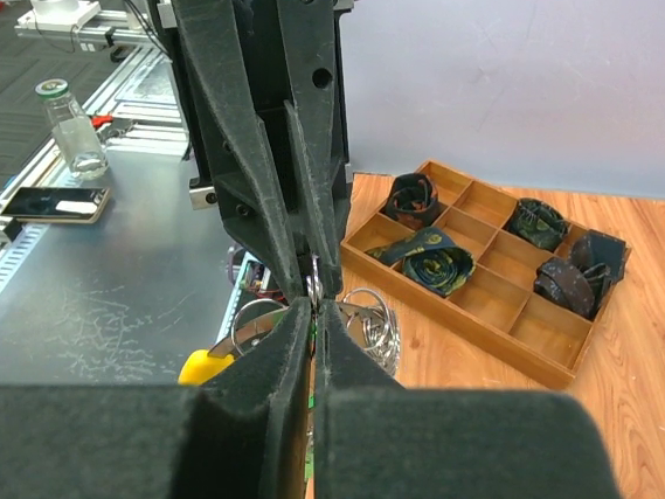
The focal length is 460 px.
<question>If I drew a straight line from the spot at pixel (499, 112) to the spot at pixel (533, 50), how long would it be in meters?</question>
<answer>0.113</answer>
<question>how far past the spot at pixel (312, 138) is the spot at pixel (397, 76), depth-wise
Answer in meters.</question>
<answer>0.597</answer>
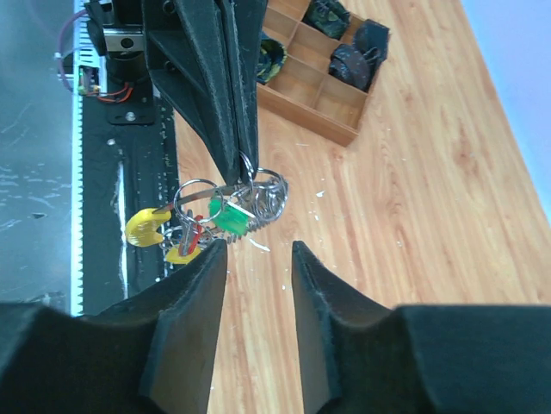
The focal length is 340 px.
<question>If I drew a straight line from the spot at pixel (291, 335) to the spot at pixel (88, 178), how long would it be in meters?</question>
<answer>0.371</answer>
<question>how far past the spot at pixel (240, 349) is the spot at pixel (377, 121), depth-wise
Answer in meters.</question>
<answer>0.183</answer>
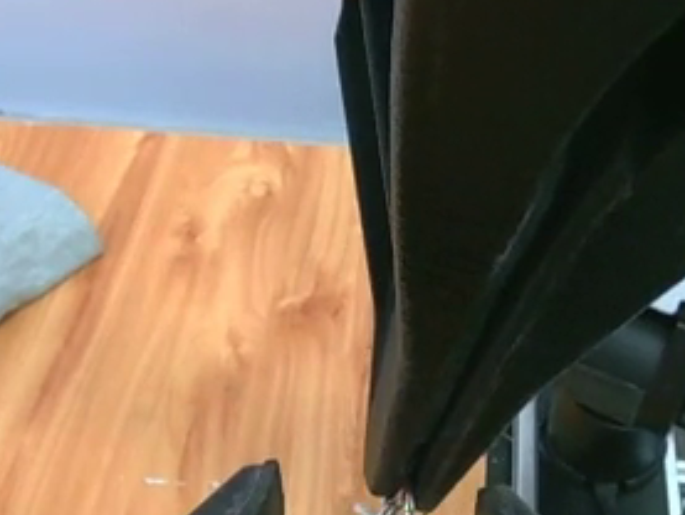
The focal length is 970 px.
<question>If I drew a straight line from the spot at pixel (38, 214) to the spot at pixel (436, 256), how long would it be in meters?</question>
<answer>0.560</answer>
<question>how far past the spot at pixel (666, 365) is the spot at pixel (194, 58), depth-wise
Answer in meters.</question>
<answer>0.350</answer>
